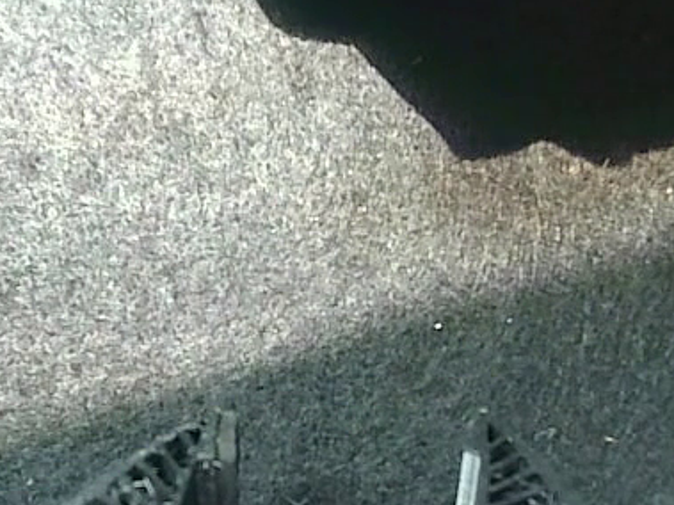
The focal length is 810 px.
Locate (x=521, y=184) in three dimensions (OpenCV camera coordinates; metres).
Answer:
(0.033, -0.012, 0.153)

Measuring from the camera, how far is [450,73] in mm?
156

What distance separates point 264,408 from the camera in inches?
5.82

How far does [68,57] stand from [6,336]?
0.056 meters

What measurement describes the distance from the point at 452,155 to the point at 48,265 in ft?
0.260

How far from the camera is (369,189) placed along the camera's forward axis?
153mm

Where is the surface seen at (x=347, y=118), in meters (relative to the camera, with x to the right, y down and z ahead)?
(0.002, -0.025, 0.155)

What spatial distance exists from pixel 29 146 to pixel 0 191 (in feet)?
0.034

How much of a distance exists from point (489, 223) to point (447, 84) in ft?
0.089

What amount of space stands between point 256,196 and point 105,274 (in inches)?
1.29

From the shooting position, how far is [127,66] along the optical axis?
0.157 meters

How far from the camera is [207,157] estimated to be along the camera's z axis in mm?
154

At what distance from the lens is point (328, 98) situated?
0.156 meters

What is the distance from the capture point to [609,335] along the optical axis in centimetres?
14.9

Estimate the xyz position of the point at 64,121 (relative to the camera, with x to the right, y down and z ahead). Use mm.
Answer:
(-53, -26, 156)

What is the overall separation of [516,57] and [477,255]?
37 mm

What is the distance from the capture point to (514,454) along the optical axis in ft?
0.388

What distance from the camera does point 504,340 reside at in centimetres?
14.9
